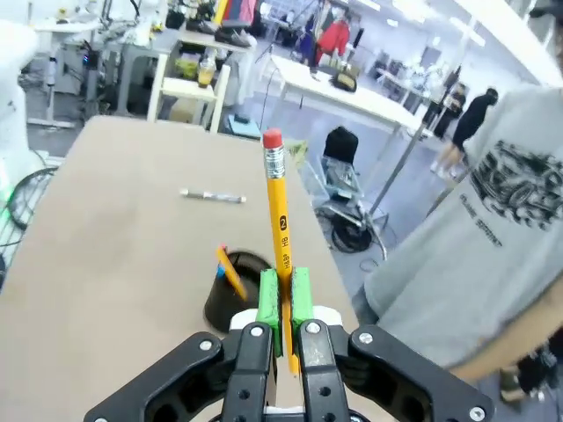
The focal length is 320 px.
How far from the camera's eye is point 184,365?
85 mm

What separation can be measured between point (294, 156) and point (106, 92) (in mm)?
1548

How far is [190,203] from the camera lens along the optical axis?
0.622m

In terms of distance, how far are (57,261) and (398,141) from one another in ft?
14.053

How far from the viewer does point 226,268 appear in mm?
358

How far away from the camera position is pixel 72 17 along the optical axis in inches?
67.09

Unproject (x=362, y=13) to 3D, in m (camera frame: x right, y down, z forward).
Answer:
(1.527, -3.857, 5.043)

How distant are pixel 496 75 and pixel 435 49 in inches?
72.62

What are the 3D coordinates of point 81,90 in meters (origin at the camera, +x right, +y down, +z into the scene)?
(-1.823, -1.151, 2.337)

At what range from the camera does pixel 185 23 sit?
2.047 meters

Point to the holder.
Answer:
(231,302)

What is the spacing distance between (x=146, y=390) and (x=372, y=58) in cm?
658.1

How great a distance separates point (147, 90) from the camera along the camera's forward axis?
2497 mm

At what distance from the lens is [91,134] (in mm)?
679

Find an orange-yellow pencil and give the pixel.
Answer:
[280,221]

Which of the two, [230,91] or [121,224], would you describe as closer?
[121,224]

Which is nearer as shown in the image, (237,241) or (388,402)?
(388,402)

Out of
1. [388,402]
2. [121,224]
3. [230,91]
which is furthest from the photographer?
[230,91]

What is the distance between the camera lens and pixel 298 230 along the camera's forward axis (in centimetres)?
67.9
